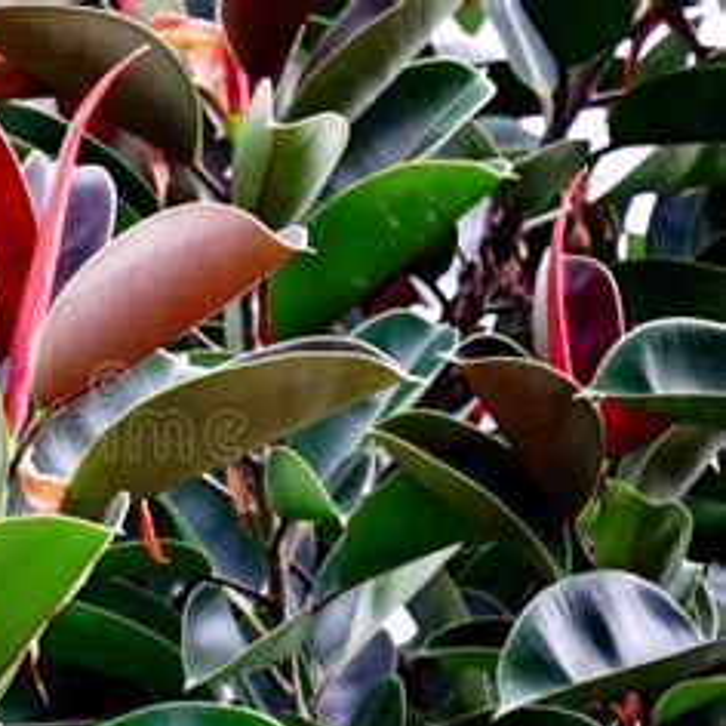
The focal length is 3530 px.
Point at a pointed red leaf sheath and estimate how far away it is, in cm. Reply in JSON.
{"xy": [50, 253], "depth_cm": 134.9}
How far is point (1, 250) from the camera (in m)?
1.442
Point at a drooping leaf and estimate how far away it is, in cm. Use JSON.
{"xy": [223, 419], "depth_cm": 138.2}
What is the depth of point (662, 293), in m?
1.809
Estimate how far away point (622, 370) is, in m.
1.534
